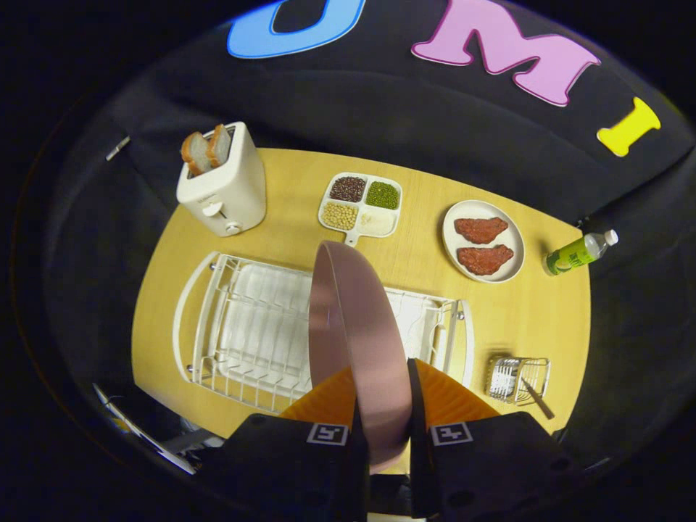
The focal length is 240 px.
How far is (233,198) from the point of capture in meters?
0.33

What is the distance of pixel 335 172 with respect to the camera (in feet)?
1.64

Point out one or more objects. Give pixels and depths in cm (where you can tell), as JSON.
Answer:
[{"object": "wire basket", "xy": [520, 377]}, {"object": "pink plate", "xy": [355, 326], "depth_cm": 9.7}, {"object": "wooden table", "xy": [540, 319], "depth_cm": 37.6}, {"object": "spoon", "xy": [537, 399], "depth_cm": 21.7}]

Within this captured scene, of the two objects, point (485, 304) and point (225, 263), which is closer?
point (225, 263)

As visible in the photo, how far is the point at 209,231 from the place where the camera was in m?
0.44

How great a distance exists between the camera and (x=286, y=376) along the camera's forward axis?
1.109ft

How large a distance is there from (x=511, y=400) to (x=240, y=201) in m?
0.59

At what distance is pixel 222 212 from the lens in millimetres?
343

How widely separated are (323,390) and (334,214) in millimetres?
390

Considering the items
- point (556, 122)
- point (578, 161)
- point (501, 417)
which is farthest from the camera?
point (578, 161)

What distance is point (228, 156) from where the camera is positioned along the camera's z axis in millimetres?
312

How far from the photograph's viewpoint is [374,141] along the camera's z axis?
0.52m

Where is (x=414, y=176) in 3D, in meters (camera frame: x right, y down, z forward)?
(0.146, -0.228, 0.506)

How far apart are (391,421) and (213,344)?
15.40 inches

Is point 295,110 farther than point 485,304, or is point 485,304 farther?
point 295,110

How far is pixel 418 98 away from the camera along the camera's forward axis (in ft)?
1.22

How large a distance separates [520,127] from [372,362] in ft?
2.02

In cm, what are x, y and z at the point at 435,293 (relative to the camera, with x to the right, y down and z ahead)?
(15.4, 6.8, 39.9)
